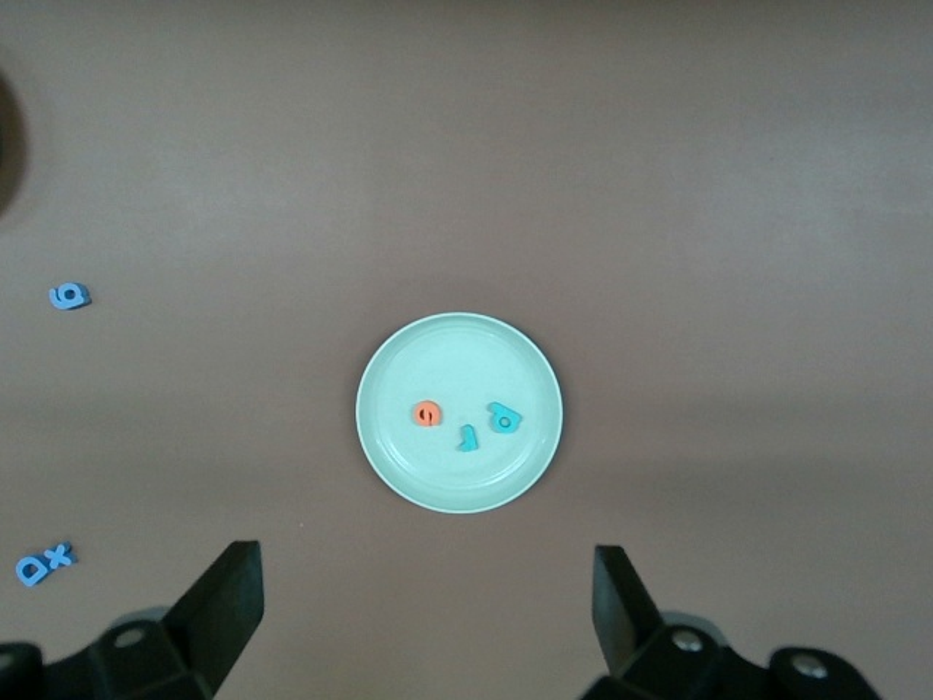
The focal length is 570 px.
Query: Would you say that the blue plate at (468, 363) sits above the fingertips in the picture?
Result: Yep.
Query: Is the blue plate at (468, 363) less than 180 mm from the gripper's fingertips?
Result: Nope.
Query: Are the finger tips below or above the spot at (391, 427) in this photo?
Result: Below.
